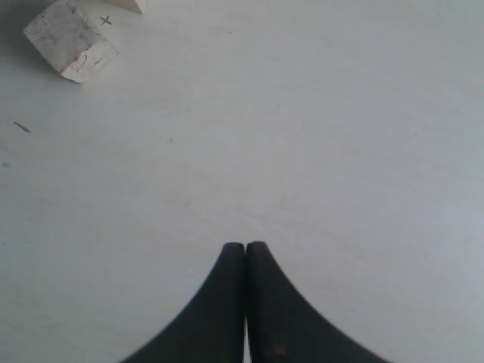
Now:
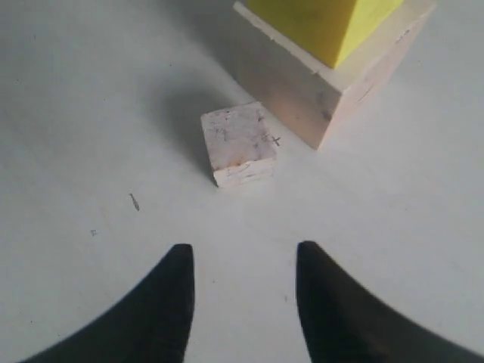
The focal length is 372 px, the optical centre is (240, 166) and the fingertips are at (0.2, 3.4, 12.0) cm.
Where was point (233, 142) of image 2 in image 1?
[62, 41]
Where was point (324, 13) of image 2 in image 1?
out of view
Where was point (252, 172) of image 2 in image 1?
[96, 58]
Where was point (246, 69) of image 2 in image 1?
out of view
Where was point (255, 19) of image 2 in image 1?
out of view
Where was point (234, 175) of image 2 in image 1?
[81, 68]
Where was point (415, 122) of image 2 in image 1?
out of view
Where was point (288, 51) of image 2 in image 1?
out of view
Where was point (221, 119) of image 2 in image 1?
[42, 25]
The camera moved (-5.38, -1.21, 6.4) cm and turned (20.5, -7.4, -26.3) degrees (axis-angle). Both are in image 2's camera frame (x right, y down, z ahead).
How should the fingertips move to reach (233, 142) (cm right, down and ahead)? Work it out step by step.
Same point in image 1: (62, 41)
Lens distortion: small
Corrected for the turn = (62, 41) rotated by (-20.5, 7.4, 26.3) degrees = (164, 129)
Disparity in x = 164 − 233 = -69 px
Pixels from centre = 164 − 240 = -76 px
Depth = (focal length × move right − pixels from centre × move ahead) / disparity = (372 × (-5.38) − (-76) × 6.4) / (-69) = (-2001.36 − (-486.4)) / (-69) = -1514.96 / (-69) = 22.0 cm
Right of the camera = (x − centre x) × depth / focal length = (233 − 240) × 22.0 / 372 = -0.4 cm
Down from the camera = (y − centre y) × depth / focal length = (142 − 166) × 22.0 / 372 = -1.4 cm
Offset = (right, down, depth) − fingertips = (-0.4, -1.4, 22.0) − (0.2, 3.4, 12.0) = (-0.6, -4.8, 10.0) cm
Between the fingers? no
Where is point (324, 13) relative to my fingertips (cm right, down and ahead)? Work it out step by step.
Same point in image 1: out of view, so can't triangulate
Depth by eye ≈ 16.5 cm
Right of the camera = (x − centre x) × depth / focal length = (324 − 240) × 16.5 / 372 = 3.7 cm
Down from the camera = (y − centre y) × depth / focal length = (13 − 166) × 16.5 / 372 = -6.8 cm
Offset = (right, down, depth) − fingertips = (3.7, -6.8, 16.5) − (0.2, 3.4, 12.0) = (3.5, -10.2, 4.5) cm
Between the fingers? no
